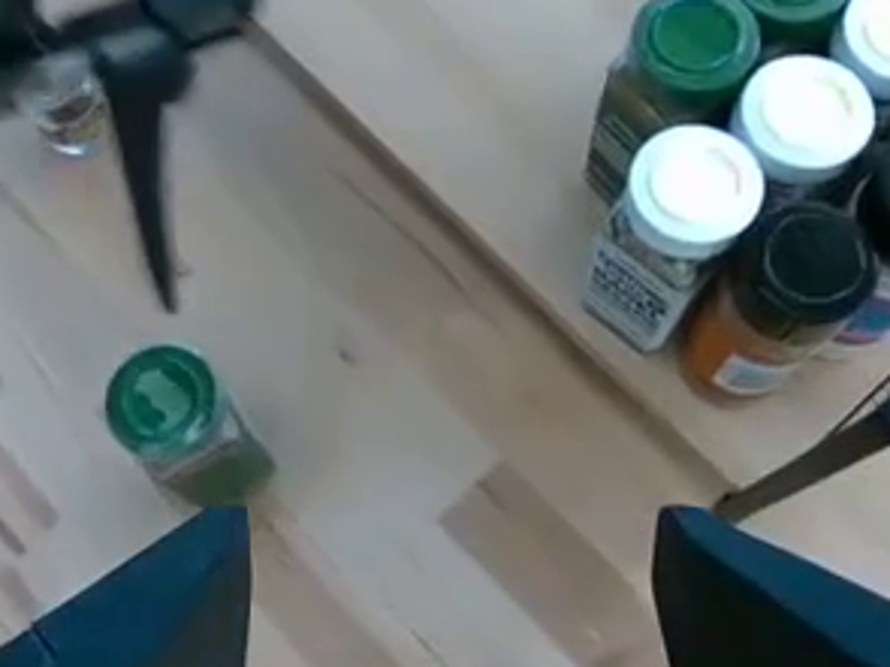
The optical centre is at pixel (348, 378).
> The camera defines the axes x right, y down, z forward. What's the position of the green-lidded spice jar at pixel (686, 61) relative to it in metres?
[0.114, -0.112, 0.345]
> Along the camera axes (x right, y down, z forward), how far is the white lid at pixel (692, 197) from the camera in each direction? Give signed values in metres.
[0.110, -0.061, 0.329]
